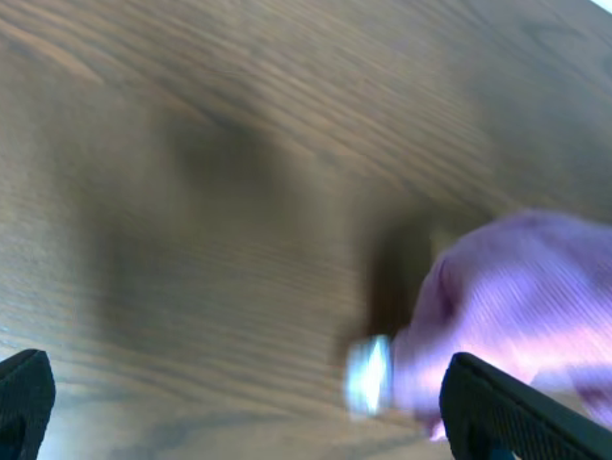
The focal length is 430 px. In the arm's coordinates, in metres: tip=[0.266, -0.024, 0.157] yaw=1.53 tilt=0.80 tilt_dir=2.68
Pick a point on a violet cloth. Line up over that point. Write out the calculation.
Violet cloth: at (539, 297)
Spot straight below the gripper: (128, 348)
Gap right in the image ≈ 0.183 m
Gap up in the image ≈ 0.026 m
Image right, in the arm's axes = (cos(yaw), sin(yaw)) = (cos(1.53), sin(1.53)) = (0.041, 0.999)
Image up, in the arm's axes = (-sin(yaw), cos(yaw)) = (-0.999, 0.041)
Move = gap right * image right + gap up * image up = 0.183 * (0.041, 0.999) + 0.026 * (-0.999, 0.041) = (-0.018, 0.184) m
New position = tip + move = (0.266, -0.024) + (-0.018, 0.184) = (0.248, 0.160) m
Distance to move = sqrt((-0.018)^2 + 0.184^2) = 0.185 m
Lined up to begin with (within 0.02 m)? 0.185 >= 0.02, so no
